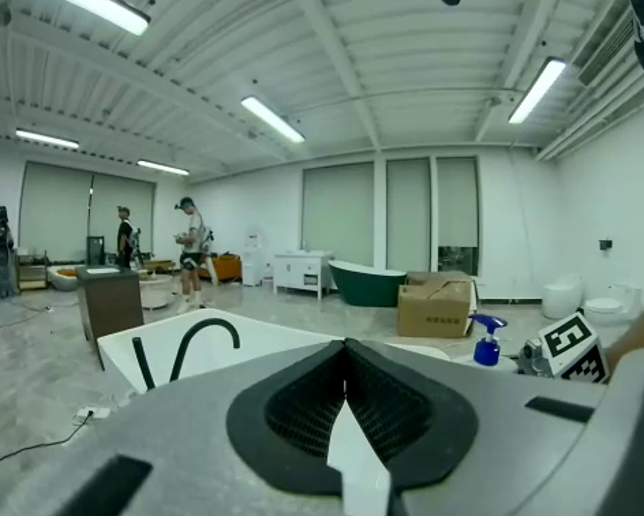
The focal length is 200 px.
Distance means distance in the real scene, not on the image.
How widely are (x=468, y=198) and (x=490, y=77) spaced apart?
1990mm

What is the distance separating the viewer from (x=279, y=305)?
3177mm

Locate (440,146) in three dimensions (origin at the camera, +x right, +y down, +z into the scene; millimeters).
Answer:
(2058, -1929, 2963)

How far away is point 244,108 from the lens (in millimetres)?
2357

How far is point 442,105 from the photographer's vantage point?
2052mm

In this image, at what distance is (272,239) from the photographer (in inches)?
172.39

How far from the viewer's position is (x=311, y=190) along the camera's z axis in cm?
399.5

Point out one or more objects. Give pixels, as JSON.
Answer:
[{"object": "bottle", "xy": [486, 339]}]

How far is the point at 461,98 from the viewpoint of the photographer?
5.984 ft

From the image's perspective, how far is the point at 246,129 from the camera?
280.6cm

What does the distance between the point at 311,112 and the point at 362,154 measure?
137.9 cm

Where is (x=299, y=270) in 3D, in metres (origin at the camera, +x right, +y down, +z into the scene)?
(-0.392, 0.228, 3.587)

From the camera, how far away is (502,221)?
267.3cm

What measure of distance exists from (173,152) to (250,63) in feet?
10.240

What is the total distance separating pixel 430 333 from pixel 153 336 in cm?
236.9

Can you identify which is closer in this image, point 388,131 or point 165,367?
point 165,367

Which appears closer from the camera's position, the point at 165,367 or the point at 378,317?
the point at 165,367

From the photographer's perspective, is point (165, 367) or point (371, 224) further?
point (371, 224)
